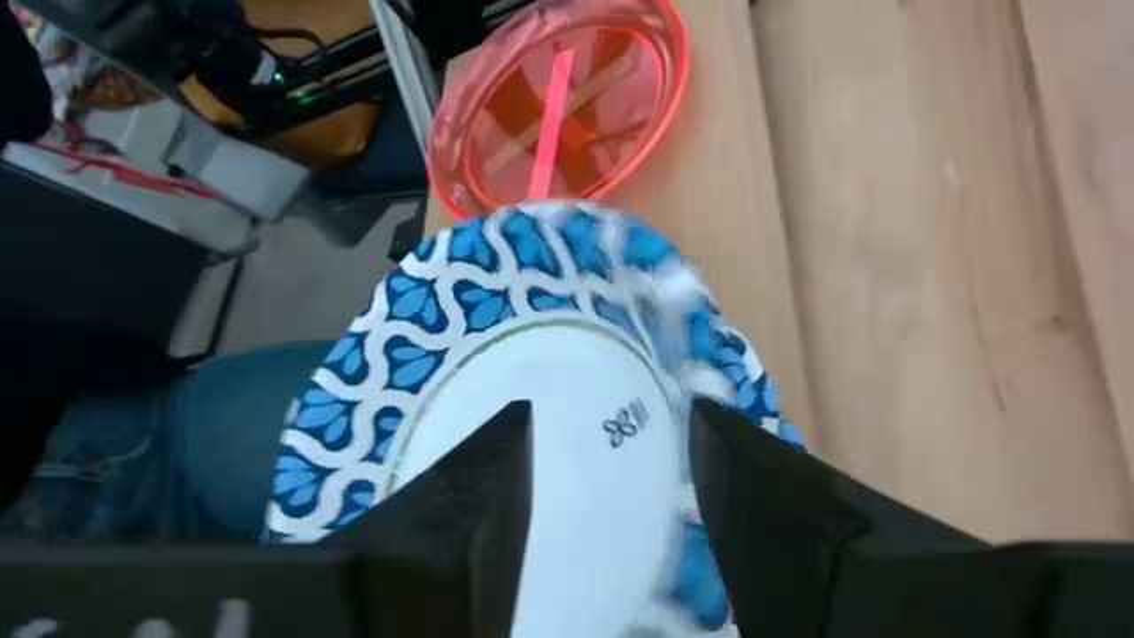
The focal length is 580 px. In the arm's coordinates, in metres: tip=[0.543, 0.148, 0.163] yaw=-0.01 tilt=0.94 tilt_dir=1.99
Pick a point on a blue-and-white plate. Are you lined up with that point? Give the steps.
Blue-and-white plate: at (544, 309)
Where the gripper would land if lowered vertically: (782, 521)
Gap right in the picture ≈ -0.061 m
Gap up in the picture ≈ 0.071 m
Picture right, in the arm's axes = (cos(yaw), sin(yaw)) = (cos(-0.01), sin(-0.01)) = (1.000, -0.010)
Picture up, in the arm's axes = (-sin(yaw), cos(yaw)) = (0.010, 1.000)
Move = gap right × picture right + gap up × picture up = -0.061 × (1.000, -0.010) + 0.071 × (0.010, 1.000) = (-0.060, 0.072) m
Target = tip + move = (0.543, 0.148) + (-0.060, 0.072) = (0.483, 0.220) m
Length of the move = √((-0.060)² + 0.072²) = 0.094 m
Lined up (within 0.02 m)? 0.094 ≥ 0.02, so no
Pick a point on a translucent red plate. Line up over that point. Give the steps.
Translucent red plate: at (557, 108)
Where the gripper would land if lowered vertically: (782, 521)
Gap right in the picture ≈ -0.074 m
Gap up in the picture ≈ 0.213 m
Picture right, in the arm's axes = (cos(yaw), sin(yaw)) = (cos(-0.01), sin(-0.01)) = (1.000, -0.010)
Picture up, in the arm's axes = (-sin(yaw), cos(yaw)) = (0.010, 1.000)
Move = gap right × picture right + gap up × picture up = -0.074 × (1.000, -0.010) + 0.213 × (0.010, 1.000) = (-0.072, 0.214) m
Target = tip + move = (0.543, 0.148) + (-0.072, 0.214) = (0.471, 0.362) m
Length of the move = √((-0.072)² + 0.214²) = 0.226 m
Lined up already (within 0.02 m)? 0.226 ≥ 0.02, so no
